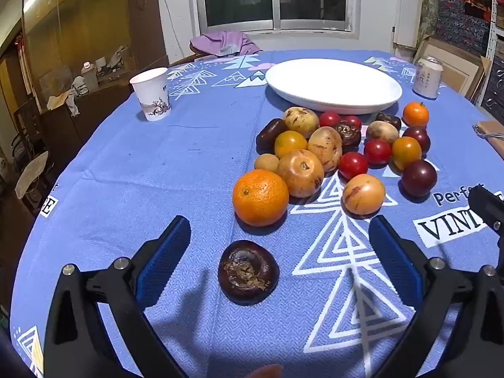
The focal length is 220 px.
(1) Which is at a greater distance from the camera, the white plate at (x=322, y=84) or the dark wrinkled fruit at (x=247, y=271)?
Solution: The white plate.
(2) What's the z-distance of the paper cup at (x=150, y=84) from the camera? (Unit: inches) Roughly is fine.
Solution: Approximately 12 in.
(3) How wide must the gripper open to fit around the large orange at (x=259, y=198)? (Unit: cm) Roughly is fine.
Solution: Approximately 4 cm.
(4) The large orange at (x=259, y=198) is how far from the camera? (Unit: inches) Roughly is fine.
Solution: Approximately 6 in.
